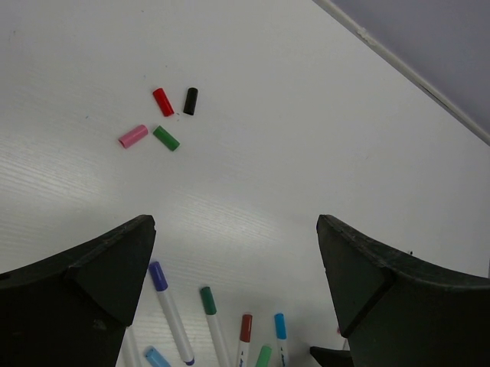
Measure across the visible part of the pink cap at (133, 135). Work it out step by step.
Actual size: about 3.2 cm
Endpoints: (121, 144), (146, 127)
Size in pixels = sqrt((146 - 121)^2 + (144 - 127)^2) = 30 px
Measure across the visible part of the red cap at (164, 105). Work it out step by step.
Actual size: about 3.1 cm
Endpoints: (156, 89), (169, 115)
Size in pixels = sqrt((169 - 156)^2 + (115 - 89)^2) = 29 px
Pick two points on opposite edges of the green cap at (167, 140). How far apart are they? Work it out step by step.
Actual size: about 3.0 cm
Endpoints: (155, 128), (176, 148)
Size in pixels = sqrt((176 - 155)^2 + (148 - 128)^2) = 29 px
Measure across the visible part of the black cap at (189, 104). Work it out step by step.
Actual size: about 3.2 cm
Endpoints: (188, 114), (193, 87)
Size in pixels = sqrt((193 - 188)^2 + (114 - 87)^2) = 27 px
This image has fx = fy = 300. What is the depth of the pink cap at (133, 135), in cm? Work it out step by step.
Distance = focal length * actual size / size in pixels = 300 * 3.2 / 30 = 32.0 cm
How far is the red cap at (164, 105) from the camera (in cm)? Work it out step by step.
Distance = focal length * actual size / size in pixels = 300 * 3.1 / 29 = 32.1 cm
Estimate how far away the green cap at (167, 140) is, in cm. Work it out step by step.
Distance = focal length * actual size / size in pixels = 300 * 3.0 / 29 = 31.0 cm
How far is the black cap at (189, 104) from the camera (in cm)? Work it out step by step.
Distance = focal length * actual size / size in pixels = 300 * 3.2 / 27 = 35.6 cm
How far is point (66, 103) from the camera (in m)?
0.292
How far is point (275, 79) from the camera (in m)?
0.417
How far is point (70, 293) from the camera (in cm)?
8.0
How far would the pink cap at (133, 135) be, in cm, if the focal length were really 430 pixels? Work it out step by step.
Distance = focal length * actual size / size in pixels = 430 * 3.2 / 30 = 45.9 cm
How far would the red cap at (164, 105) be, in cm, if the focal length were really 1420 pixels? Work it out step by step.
Distance = focal length * actual size / size in pixels = 1420 * 3.1 / 29 = 151.8 cm
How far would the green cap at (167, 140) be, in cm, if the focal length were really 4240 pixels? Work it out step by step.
Distance = focal length * actual size / size in pixels = 4240 * 3.0 / 29 = 438.6 cm
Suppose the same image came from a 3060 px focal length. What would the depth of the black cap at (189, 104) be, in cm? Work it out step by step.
Distance = focal length * actual size / size in pixels = 3060 * 3.2 / 27 = 362.7 cm
